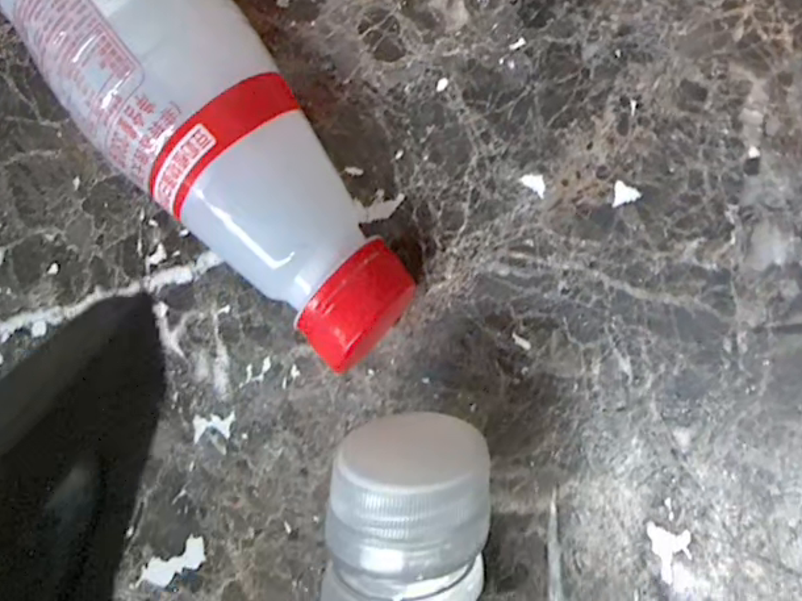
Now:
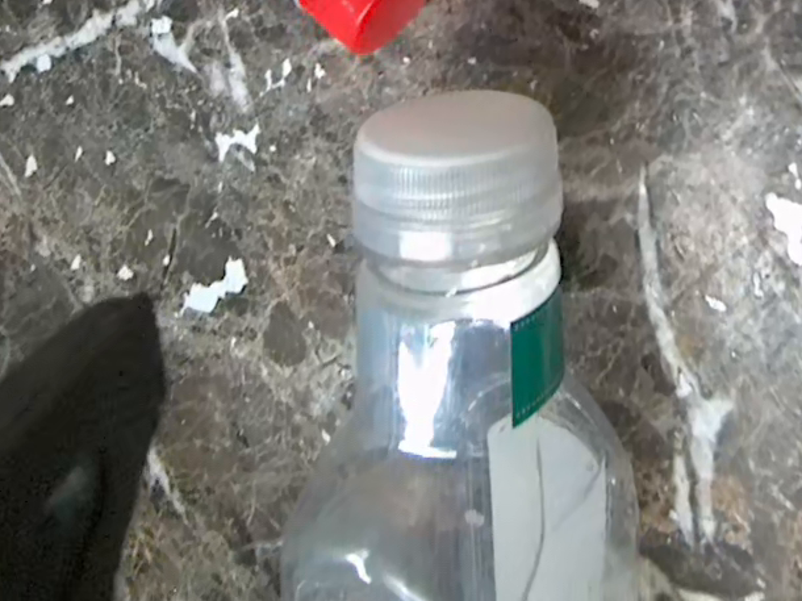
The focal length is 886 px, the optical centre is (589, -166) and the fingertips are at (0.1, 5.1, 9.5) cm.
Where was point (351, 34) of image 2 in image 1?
[337, 357]
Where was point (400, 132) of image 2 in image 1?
[370, 457]
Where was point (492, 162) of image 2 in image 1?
[441, 491]
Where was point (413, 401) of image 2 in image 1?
out of view
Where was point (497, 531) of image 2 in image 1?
out of view
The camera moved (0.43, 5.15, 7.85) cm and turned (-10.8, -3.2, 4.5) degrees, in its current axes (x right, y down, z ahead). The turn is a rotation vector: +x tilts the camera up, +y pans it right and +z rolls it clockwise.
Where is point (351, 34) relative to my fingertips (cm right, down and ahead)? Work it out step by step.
In image 1: (337, 357)
Lens distortion: small, but non-square pixels can throw off triangulation
Estimated depth ≈ 19.0 cm
Right of the camera ≈ -5.1 cm
Down from the camera ≈ 4.0 cm
From the fingertips = (right, down, depth) − fingertips = (-5.1, 4.0, 19.0) − (0.1, 5.1, 9.5) = (-5.2, -1.1, 9.5) cm
Is that point where the fingertips would close? no
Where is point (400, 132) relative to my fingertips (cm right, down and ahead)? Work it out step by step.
In image 1: (370, 457)
Lens distortion: small, but non-square pixels can throw off triangulation
Estimated depth ≈ 16.7 cm
Right of the camera ≈ -3.6 cm
Down from the camera ≈ 5.2 cm
From the fingertips = (right, down, depth) − fingertips = (-3.6, 5.2, 16.7) − (0.1, 5.1, 9.5) = (-3.7, 0.1, 7.2) cm
Is that point where the fingertips would close? no
